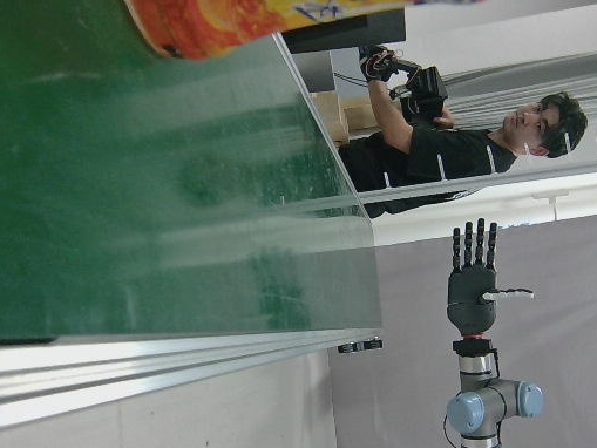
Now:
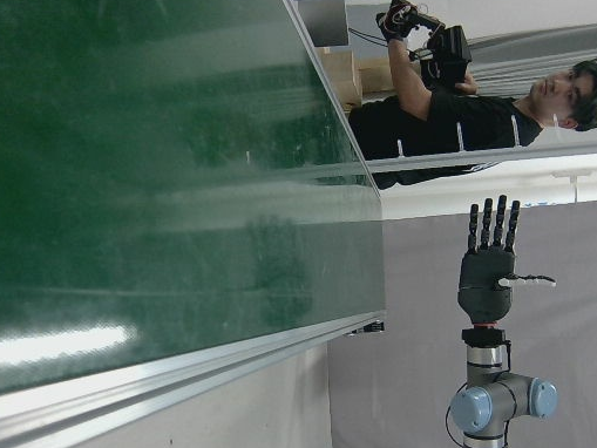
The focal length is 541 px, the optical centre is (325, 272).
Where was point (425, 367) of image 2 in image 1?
[422, 381]
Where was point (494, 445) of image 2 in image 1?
[488, 443]
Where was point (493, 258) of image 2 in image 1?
[476, 275]
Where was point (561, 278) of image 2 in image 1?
[540, 290]
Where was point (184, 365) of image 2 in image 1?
[262, 339]
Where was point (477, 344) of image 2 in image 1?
[468, 353]
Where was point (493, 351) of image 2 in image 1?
[482, 359]
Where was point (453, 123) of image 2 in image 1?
[434, 155]
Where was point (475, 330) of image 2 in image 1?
[465, 341]
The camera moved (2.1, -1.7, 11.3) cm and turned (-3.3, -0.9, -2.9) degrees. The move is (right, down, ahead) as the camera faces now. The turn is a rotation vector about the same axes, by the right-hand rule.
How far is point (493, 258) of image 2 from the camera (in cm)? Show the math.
Match in image 1: (476, 275)
Lens distortion: small
Without the rotation = (476, 275) rotated by (3.3, 0.9, 2.9) degrees = (486, 252)
Parallax in x = 486 - 493 = -7 px, too small to triangulate
Depth by eye ≈ 109.3 cm
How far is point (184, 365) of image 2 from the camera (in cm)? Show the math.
Match in image 1: (262, 339)
Lens distortion: small
Without the rotation = (262, 339) rotated by (3.3, 0.9, 2.9) degrees = (268, 304)
Parallax in x = 268 - 184 = 84 px
Pixels from centre = 268 - 325 = -57 px
Depth = (focal length * move right - pixels from centre * move ahead) / parallax = (541 * 2.1 - (-57) * 11.3) / 84 = (1136.1 - (-644.1)) / 84 = 1780.2 / 84 = 21.2 cm
